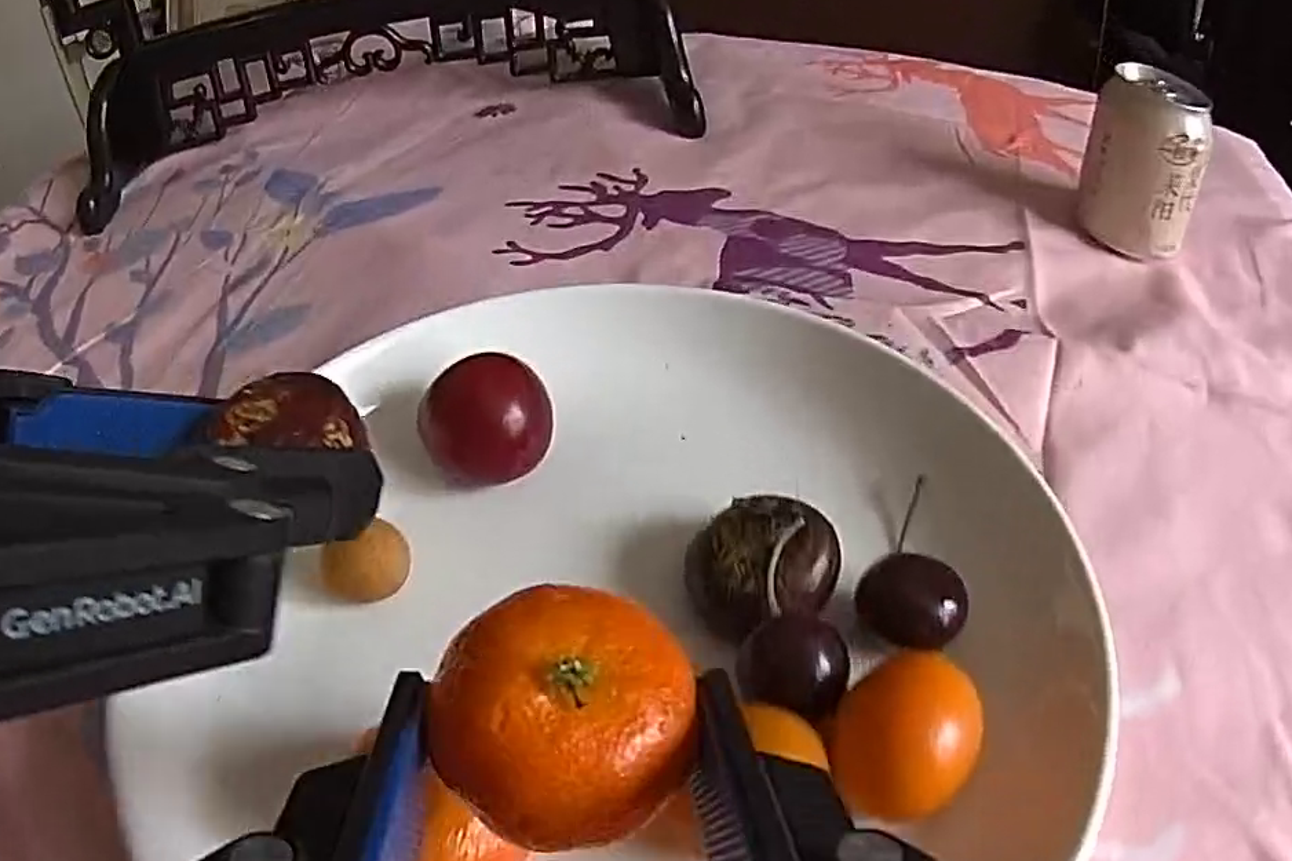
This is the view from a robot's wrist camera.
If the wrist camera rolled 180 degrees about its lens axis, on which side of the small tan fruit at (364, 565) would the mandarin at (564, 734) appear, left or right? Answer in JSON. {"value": "left"}
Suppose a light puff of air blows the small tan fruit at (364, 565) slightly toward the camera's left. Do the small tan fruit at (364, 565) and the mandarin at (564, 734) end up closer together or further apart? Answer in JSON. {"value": "further apart"}
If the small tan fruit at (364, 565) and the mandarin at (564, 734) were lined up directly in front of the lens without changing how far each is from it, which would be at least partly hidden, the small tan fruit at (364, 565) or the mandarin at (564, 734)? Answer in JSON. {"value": "the small tan fruit"}
